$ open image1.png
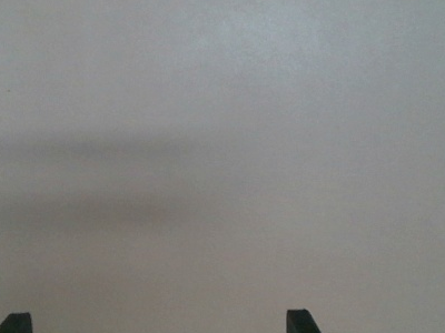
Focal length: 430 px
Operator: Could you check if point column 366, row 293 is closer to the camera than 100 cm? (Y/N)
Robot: Y
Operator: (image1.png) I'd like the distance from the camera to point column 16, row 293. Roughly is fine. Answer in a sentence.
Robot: From the lens, point column 16, row 293 is about 67 cm away.
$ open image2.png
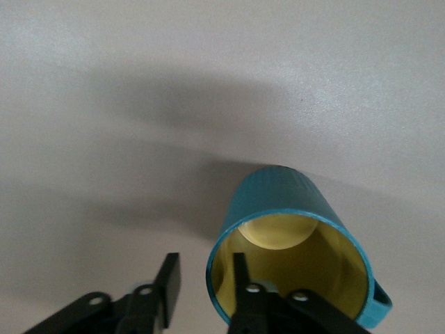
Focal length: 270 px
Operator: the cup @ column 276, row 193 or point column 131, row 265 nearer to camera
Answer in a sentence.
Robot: Between the cup @ column 276, row 193 and point column 131, row 265, the lens is nearest to the cup @ column 276, row 193.
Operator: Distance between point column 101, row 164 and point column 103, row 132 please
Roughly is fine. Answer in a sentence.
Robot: Between point column 101, row 164 and point column 103, row 132, the distance is 3 cm.
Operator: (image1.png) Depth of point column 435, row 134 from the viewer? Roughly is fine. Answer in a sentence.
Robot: In camera coordinates, point column 435, row 134 has a depth of 65 cm.
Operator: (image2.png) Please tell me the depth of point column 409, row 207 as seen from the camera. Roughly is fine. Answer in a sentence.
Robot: Seen from the camera, point column 409, row 207 lies at a depth of 21 cm.
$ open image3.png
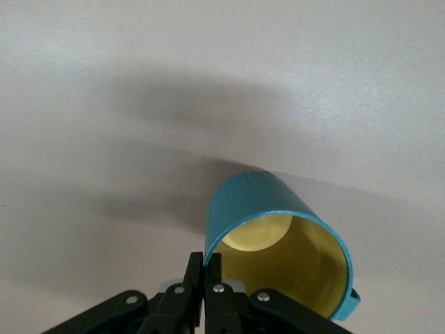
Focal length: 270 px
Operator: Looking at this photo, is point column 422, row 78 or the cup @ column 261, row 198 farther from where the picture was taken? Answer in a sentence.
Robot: Ranking point column 422, row 78 and the cup @ column 261, row 198 by depth, the farther comes out as point column 422, row 78.
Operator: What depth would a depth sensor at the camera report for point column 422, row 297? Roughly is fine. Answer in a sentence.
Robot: The distance between the lens and point column 422, row 297 is 25 cm.
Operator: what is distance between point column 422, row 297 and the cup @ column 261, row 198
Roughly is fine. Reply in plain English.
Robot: Straight-line distance, point column 422, row 297 to the cup @ column 261, row 198: 21 cm.
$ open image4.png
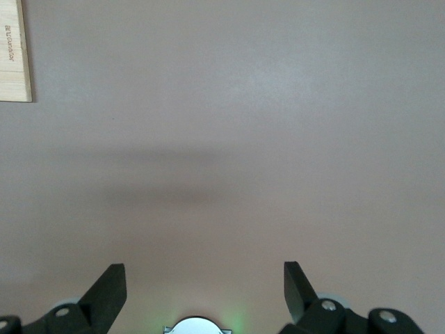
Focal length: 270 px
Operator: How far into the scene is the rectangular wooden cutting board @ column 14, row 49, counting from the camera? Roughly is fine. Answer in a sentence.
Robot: The distance between the lens and the rectangular wooden cutting board @ column 14, row 49 is 57 cm.
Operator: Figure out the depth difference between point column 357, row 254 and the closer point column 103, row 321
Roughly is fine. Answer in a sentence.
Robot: Seen from the camera, point column 357, row 254 lies further off than point column 103, row 321 by about 55 cm.
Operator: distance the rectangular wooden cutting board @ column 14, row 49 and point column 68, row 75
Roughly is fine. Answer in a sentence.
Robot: Going straight from the rectangular wooden cutting board @ column 14, row 49 to point column 68, row 75 covers 11 cm.
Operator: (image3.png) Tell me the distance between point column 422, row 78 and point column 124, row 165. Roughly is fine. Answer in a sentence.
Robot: The real-world distance between point column 422, row 78 and point column 124, row 165 is approximately 26 cm.
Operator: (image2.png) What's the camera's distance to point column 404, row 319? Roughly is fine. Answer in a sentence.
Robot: The photo places point column 404, row 319 at a depth of 23 cm.
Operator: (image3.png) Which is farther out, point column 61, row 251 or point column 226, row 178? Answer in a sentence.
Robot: Looking at point column 61, row 251 and point column 226, row 178, the one further back is point column 61, row 251.
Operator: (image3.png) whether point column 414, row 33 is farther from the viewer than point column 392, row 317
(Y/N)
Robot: N
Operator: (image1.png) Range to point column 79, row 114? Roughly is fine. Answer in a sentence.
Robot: The estimated depth of point column 79, row 114 from the camera is 62 cm.
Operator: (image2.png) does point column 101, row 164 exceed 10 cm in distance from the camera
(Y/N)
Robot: Y
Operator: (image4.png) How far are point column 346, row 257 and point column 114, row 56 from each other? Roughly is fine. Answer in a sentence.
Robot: Point column 114, row 56 lies at a distance from point column 346, row 257 of about 73 cm.
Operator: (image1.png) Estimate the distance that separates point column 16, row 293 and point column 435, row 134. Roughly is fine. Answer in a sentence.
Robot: Point column 435, row 134 lies at a distance from point column 16, row 293 of about 69 cm.
